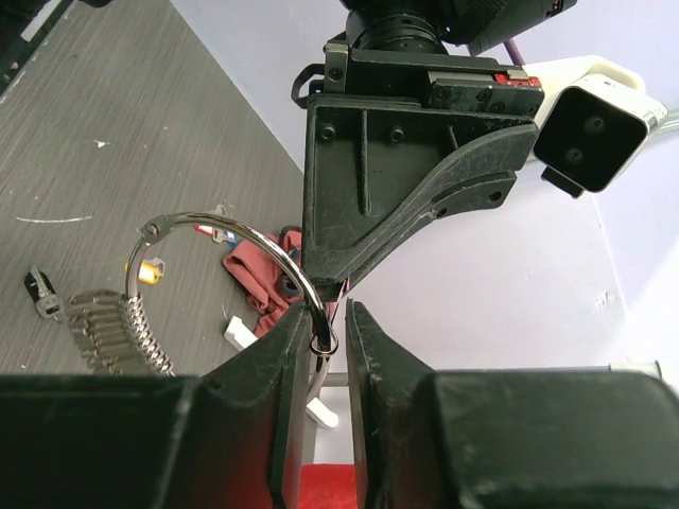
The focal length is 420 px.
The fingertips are 373 mm off the table.
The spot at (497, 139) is 438 mm above the table.
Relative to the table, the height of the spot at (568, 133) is 469 mm.
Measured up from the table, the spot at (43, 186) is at 0 mm.
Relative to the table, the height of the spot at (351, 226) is 383 mm.
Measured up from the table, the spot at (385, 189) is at 394 mm.
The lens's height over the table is 440 mm.
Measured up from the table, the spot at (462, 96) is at 428 mm.
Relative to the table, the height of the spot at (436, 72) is 420 mm.
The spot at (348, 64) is 388 mm above the table.
